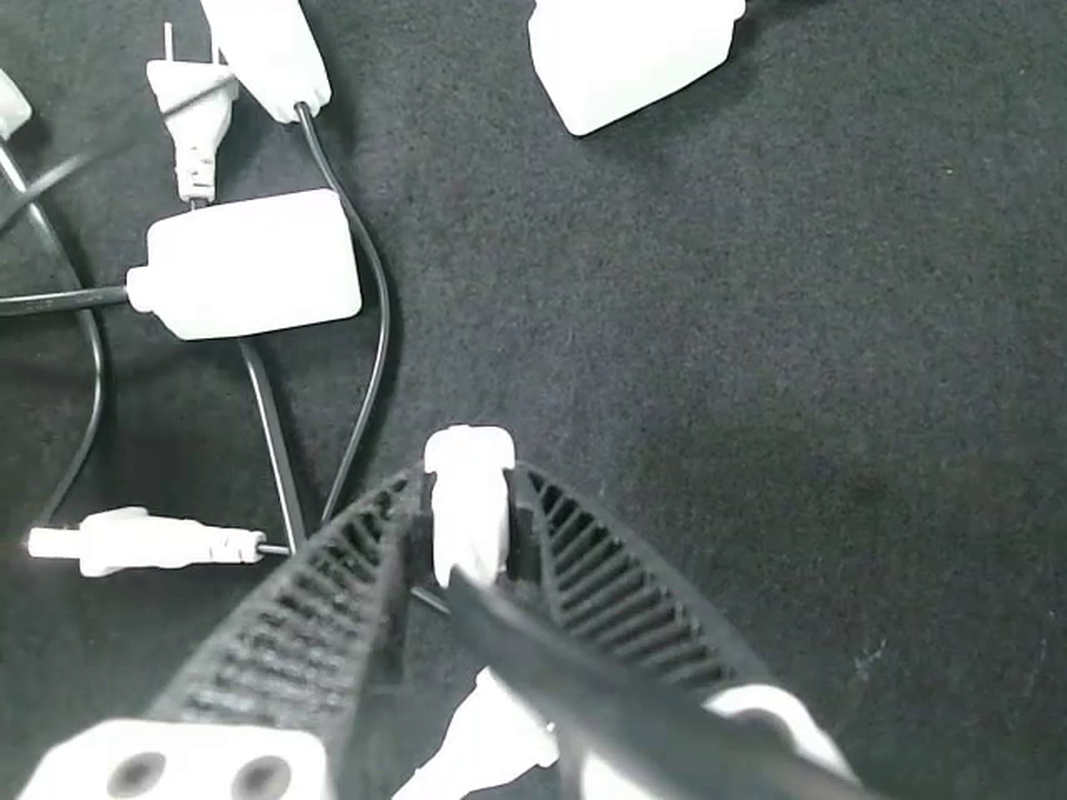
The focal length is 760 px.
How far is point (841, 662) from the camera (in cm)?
16.6
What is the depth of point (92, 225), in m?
0.225
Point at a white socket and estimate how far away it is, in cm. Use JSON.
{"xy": [250, 262], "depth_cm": 18.8}
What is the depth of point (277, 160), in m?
0.222
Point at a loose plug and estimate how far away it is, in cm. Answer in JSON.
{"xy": [187, 110], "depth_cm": 21.7}
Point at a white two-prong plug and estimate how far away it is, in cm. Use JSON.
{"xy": [470, 494], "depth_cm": 12.3}
